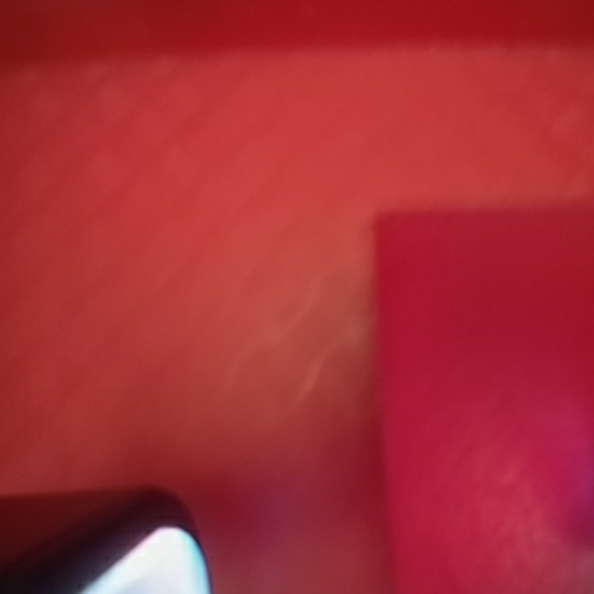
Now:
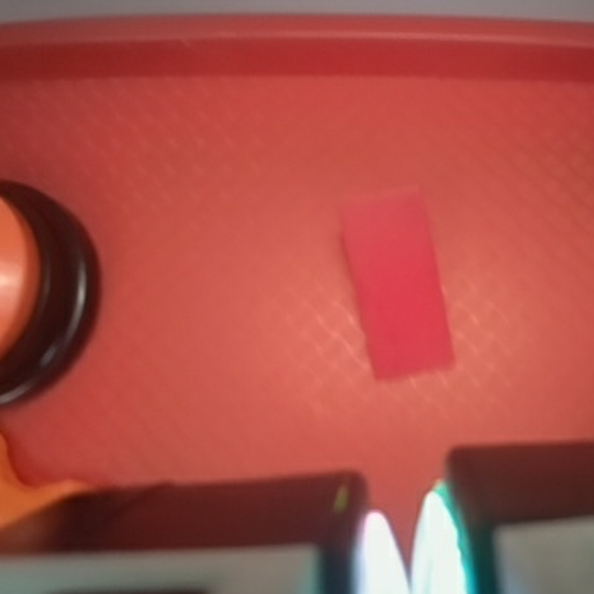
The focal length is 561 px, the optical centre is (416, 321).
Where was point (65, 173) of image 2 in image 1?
out of view
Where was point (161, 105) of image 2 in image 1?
out of view
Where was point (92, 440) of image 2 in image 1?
out of view
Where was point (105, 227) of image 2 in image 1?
out of view
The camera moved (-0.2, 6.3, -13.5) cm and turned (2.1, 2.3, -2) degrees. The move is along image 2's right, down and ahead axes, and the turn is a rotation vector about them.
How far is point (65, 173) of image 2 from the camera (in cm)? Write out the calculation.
In image 1: out of view, so can't triangulate
Depth ≈ 21.0 cm
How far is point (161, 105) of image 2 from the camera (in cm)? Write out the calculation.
In image 1: out of view, so can't triangulate
Depth ≈ 21.6 cm
